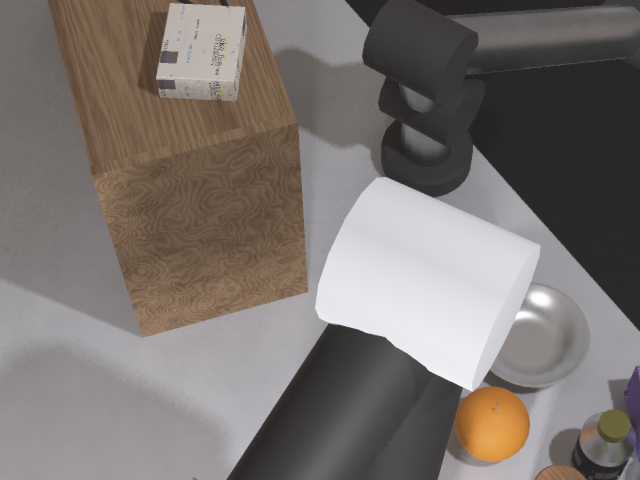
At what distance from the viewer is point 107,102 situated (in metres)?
1.19

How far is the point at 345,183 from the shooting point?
1524 millimetres

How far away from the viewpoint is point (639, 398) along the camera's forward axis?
4.314ft

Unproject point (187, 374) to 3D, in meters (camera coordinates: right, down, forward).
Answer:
(-0.145, 0.147, 1.401)

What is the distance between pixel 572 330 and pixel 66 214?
0.60 metres

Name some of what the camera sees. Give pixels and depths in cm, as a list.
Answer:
- bowl [544,340]: 140.9 cm

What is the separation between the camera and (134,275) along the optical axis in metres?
1.31

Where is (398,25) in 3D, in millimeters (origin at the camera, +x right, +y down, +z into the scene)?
(78, -214, 1280)

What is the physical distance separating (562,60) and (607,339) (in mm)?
312

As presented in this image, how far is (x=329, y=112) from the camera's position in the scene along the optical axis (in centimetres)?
157.8

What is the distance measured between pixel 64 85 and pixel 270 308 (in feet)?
1.36

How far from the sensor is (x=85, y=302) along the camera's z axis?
144.9 centimetres

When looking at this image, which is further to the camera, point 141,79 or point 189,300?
point 189,300

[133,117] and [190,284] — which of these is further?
[190,284]

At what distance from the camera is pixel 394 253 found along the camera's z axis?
0.82 metres

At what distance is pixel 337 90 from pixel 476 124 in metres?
0.93

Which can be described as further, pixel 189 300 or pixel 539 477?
pixel 189 300

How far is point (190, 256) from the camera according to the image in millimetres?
1311
